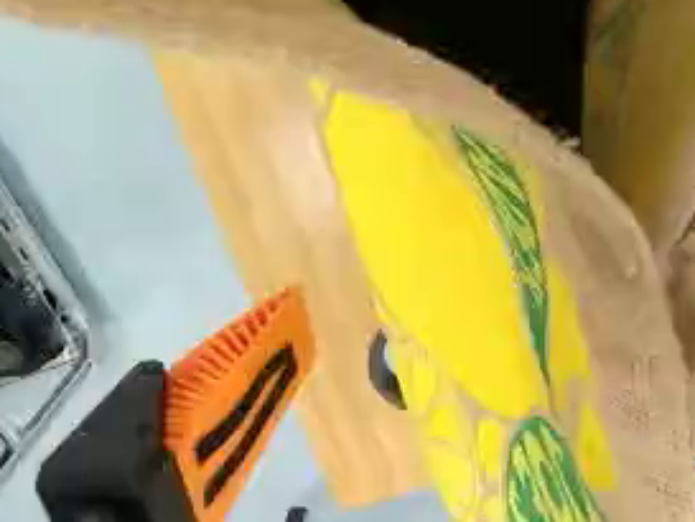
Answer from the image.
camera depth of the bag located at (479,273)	25.1 cm
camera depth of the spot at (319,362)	48.4 cm
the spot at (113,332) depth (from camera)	132.0 cm
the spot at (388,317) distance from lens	38.5 cm
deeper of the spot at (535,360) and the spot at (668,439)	the spot at (535,360)
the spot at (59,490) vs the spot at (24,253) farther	the spot at (24,253)
